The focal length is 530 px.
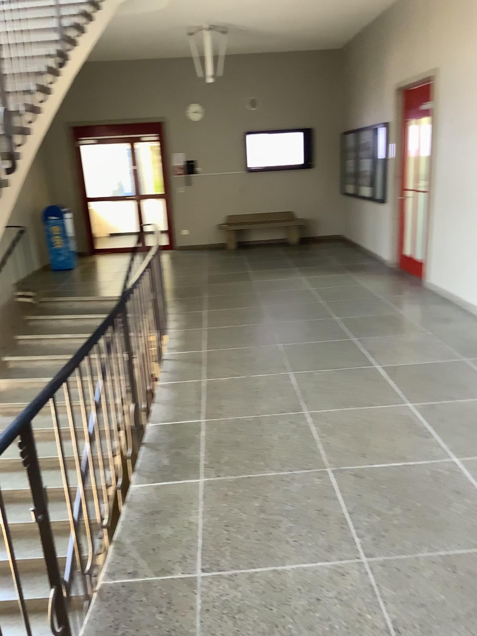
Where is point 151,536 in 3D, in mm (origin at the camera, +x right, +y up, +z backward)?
(-391, -1026, -2404)

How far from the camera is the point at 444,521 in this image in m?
2.38

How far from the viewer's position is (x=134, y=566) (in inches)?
87.2

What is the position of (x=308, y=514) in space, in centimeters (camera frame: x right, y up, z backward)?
(33, -96, -249)

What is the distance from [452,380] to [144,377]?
2202 millimetres

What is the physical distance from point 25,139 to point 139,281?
119cm

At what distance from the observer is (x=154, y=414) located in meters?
3.60

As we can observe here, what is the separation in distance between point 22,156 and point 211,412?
209cm

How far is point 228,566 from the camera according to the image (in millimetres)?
2203

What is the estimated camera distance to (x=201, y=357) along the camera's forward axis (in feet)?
14.8

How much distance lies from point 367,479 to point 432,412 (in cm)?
90

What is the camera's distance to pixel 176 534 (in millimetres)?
2412

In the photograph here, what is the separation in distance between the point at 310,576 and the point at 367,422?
1.33 meters

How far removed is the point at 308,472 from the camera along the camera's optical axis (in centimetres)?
282

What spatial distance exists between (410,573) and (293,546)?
48 centimetres

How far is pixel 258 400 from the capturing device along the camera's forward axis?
370cm

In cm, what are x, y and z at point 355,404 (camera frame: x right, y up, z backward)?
(79, -63, -353)

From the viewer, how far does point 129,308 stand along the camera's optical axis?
3.51 m
